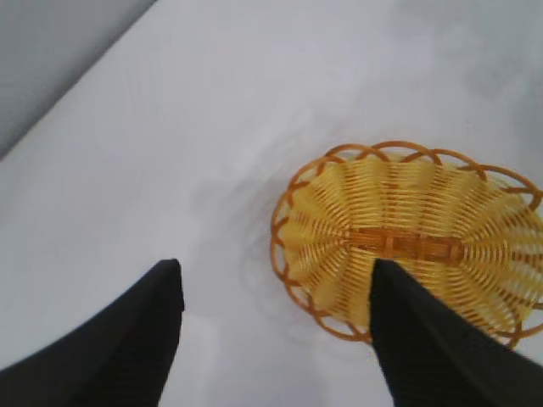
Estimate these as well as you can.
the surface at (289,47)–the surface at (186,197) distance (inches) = 5
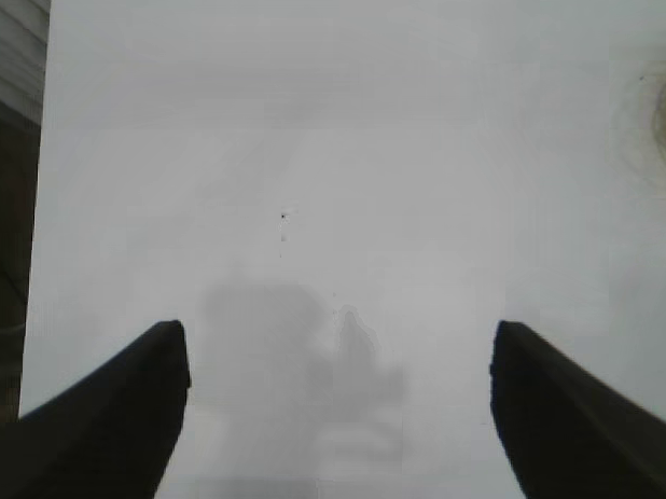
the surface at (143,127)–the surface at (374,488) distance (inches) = 14
